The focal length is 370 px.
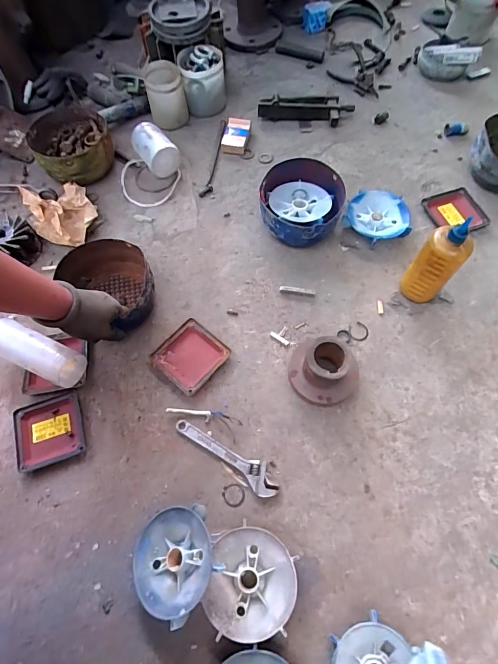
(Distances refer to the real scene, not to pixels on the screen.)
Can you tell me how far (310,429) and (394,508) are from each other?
0.171m

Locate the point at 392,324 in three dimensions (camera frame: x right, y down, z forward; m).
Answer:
(0.276, -0.015, 0.721)

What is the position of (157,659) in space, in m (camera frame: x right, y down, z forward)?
(-0.124, 0.443, 0.506)

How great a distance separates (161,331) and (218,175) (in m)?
0.429

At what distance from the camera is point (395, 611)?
52.0 centimetres

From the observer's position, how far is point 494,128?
0.876 metres

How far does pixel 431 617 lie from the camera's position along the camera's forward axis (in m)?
0.518

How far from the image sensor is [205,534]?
20.18 inches

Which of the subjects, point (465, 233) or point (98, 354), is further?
point (98, 354)

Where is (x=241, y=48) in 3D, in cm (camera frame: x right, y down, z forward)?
(-2.4, -84.3, 111.3)

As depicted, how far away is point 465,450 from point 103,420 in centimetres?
61.2

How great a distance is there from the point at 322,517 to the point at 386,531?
3.79 inches

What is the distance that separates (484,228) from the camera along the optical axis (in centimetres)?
80.8

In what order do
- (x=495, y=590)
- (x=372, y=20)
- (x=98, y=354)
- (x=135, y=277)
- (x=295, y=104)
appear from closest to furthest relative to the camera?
(x=495, y=590), (x=98, y=354), (x=135, y=277), (x=295, y=104), (x=372, y=20)

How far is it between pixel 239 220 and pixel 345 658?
77.5 centimetres

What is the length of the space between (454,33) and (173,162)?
3.058ft

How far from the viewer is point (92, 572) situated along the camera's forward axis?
555 mm

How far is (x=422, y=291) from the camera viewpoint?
702mm

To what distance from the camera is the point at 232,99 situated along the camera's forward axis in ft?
3.415

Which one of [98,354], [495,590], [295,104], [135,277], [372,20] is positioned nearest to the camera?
[495,590]

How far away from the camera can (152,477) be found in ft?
2.001

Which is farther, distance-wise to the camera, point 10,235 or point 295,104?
point 295,104

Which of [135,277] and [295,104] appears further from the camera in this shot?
[295,104]
